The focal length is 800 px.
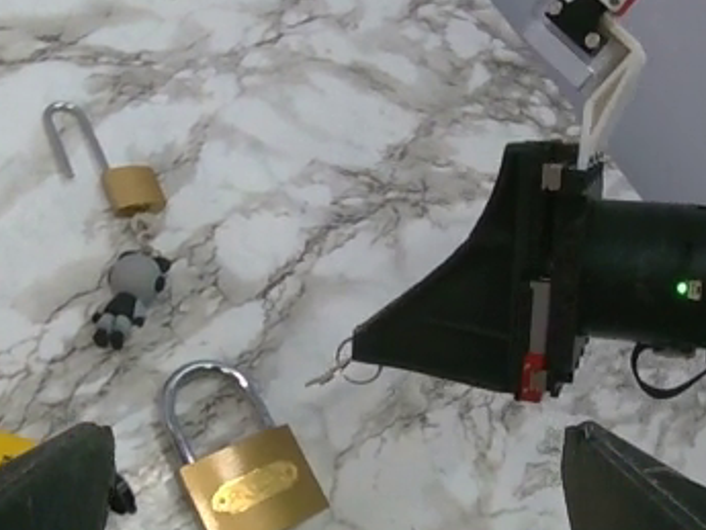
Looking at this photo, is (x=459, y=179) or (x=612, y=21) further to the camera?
(x=459, y=179)

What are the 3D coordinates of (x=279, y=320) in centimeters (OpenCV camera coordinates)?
(-4.3, 3.3, 47.3)

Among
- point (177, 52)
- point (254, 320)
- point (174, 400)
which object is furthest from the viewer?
point (177, 52)

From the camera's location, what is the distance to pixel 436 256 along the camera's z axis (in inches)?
22.21

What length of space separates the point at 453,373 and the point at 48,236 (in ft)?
0.761

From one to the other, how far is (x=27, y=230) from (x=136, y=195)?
0.201 ft

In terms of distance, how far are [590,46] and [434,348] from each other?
135mm

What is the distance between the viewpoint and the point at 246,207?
19.90 inches

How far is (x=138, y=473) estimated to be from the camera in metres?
0.388

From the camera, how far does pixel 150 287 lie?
1.380ft

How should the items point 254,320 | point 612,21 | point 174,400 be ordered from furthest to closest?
1. point 254,320
2. point 174,400
3. point 612,21

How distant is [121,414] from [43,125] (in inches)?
6.97

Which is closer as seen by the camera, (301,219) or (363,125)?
(301,219)

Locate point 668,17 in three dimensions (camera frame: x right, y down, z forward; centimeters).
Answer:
(27.4, -21.4, 71.1)

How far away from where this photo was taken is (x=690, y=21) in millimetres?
697

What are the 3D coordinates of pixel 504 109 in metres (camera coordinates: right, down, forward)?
(0.129, -0.131, 0.695)

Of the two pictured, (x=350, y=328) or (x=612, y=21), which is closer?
(x=612, y=21)

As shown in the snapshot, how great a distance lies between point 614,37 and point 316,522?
0.905 feet

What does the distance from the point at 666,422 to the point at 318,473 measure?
302mm

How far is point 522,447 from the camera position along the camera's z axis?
0.514 metres

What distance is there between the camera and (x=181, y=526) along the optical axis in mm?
384

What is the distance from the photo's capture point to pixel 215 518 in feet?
1.247

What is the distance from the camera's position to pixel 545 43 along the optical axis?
314mm
